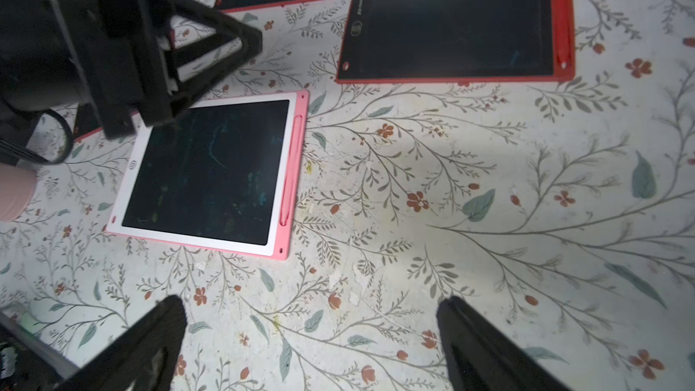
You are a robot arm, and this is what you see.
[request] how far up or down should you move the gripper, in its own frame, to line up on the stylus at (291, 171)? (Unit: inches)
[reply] 2 inches down.
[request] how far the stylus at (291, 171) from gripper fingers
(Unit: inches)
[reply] 8 inches.
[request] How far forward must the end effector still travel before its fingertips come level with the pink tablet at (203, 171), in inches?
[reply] 9 inches.
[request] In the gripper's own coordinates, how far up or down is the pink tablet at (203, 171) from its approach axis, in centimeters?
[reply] 7 centimeters down.
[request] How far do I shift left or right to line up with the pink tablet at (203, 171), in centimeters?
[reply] 15 centimeters to the left.
